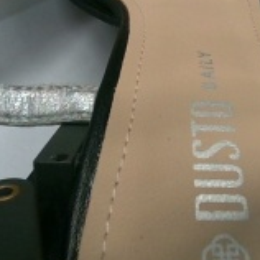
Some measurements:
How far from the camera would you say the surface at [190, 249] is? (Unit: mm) 60 millimeters.
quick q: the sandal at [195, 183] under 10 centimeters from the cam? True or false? True.
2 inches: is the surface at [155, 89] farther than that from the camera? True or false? True.
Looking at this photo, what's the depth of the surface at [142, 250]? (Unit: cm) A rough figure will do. 6 centimeters.
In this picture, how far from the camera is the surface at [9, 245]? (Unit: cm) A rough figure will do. 6 centimeters.
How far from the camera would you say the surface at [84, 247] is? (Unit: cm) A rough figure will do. 6 centimeters.
